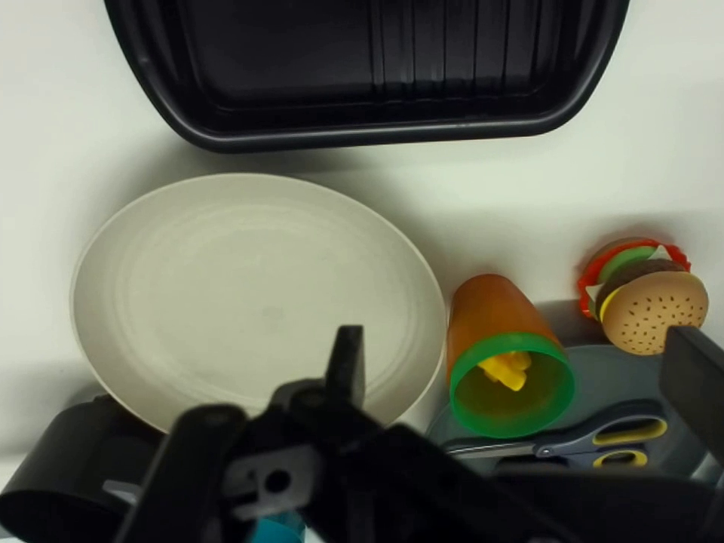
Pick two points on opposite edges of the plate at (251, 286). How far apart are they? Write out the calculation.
Physical size ≈ 24.5 cm
Edge pixels: (70, 307), (442, 293)
Apparent size = √((442 - 70)² + (307 - 293)²) = 372 px
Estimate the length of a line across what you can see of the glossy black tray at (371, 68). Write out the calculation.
Physical size ≈ 24.3 cm
Edge pixels: (136, 76), (601, 76)
Apparent size = 601 - 136 = 465 px
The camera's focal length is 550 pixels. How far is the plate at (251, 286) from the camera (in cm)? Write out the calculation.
Depth = focal length × physical size / apparent size = 550 × 24.5 / 372 = 36.2 cm
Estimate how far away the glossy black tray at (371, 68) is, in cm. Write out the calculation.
Depth = focal length × physical size / apparent size = 550 × 24.3 / 465 = 28.7 cm
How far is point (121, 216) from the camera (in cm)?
33.0
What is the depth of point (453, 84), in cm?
32.1
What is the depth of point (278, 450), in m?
0.112
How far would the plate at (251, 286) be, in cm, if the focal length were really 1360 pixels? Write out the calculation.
Depth = focal length × physical size / apparent size = 1360 × 24.5 / 372 = 89.6 cm
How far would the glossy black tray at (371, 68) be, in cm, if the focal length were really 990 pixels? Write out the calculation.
Depth = focal length × physical size / apparent size = 990 × 24.3 / 465 = 51.7 cm
